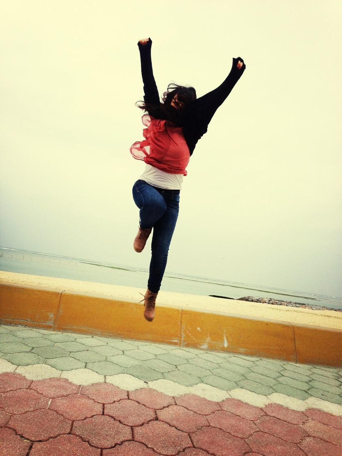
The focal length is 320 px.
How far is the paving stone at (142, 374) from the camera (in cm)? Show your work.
Edge pixels: (128, 367), (161, 378)
Physical size ~ 30.8 cm
Apparent size = sqrt((161 - 128)**2 + (378 - 367)**2) = 35 px
Depth = focal length * physical size / apparent size = 320 * 30.8 / 35 = 281.6 cm
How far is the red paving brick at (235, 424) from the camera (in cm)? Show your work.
Edge pixels: (209, 415), (254, 432)
Physical size ~ 32.4 cm
Apparent size = sqrt((254 - 209)**2 + (432 - 415)**2) = 48 px
Depth = focal length * physical size / apparent size = 320 * 32.4 / 48 = 216.0 cm
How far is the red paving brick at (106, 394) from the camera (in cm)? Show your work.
Edge pixels: (81, 393), (127, 393)
Physical size ~ 33.1 cm
Apparent size = 127 - 81 = 46 px
Depth = focal length * physical size / apparent size = 320 * 33.1 / 46 = 230.3 cm
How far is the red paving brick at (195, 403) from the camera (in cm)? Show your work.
Edge pixels: (175, 397), (218, 410)
Physical size ~ 33.3 cm
Apparent size = sqrt((218 - 175)**2 + (410 - 397)**2) = 45 px
Depth = focal length * physical size / apparent size = 320 * 33.3 / 45 = 236.8 cm
